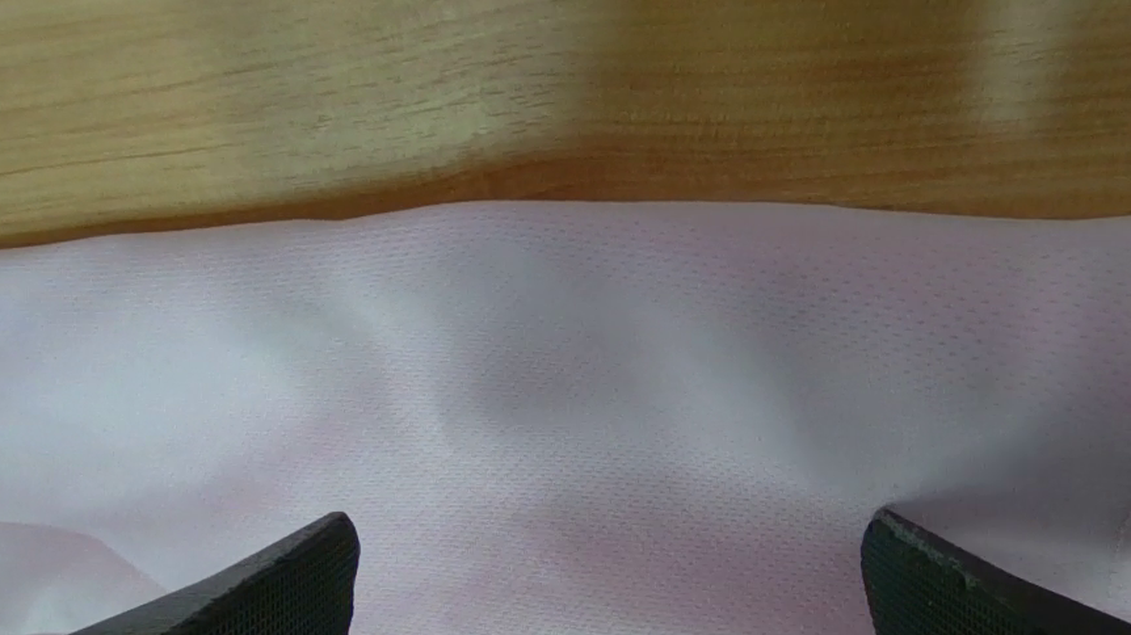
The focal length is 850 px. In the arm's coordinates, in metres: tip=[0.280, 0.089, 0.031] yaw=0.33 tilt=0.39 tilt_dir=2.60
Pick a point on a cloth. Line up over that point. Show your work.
Cloth: pixel (608, 400)
Going straight down, the gripper lands at: (641, 453)
Offset right in the image ≈ -0.007 m
Offset up in the image ≈ 0.012 m
Image right, in the arm's axes = (cos(yaw), sin(yaw)) = (cos(0.33), sin(0.33)) = (0.946, 0.324)
Image up, in the arm's axes = (-sin(yaw), cos(yaw)) = (-0.324, 0.946)
Move = offset right × image right + offset up × image up = -0.007 × (0.946, 0.324) + 0.012 × (-0.324, 0.946) = (-0.011, 0.009) m
Target = tip + move = (0.280, 0.089) + (-0.011, 0.009) = (0.269, 0.098) m
Distance to move = √((-0.011)² + 0.009²) = 0.014 m
Lined up already (within 0.02 m)? 0.014 < 0.02, so yes
